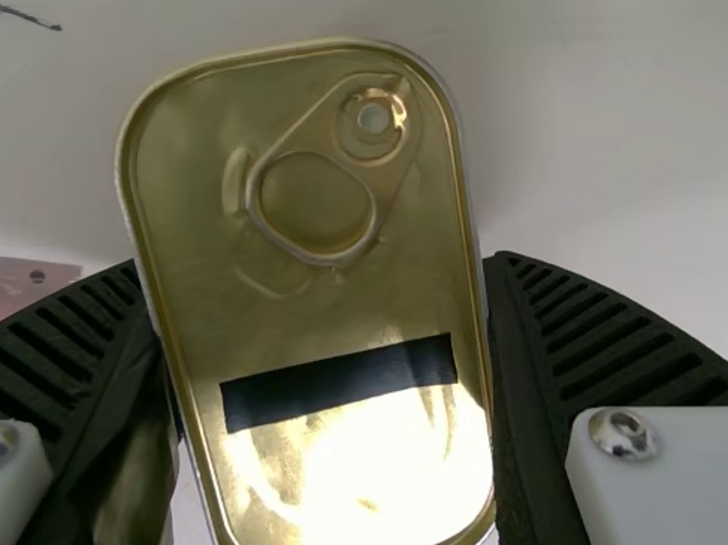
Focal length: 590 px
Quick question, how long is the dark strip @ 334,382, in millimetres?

My estimate is 41 millimetres.

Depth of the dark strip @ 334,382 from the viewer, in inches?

The camera is 4.0 inches from the dark strip @ 334,382.

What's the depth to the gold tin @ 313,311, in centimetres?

The camera is 9.9 centimetres from the gold tin @ 313,311.

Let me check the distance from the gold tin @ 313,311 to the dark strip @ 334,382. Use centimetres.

Best guess: 1.3 centimetres.

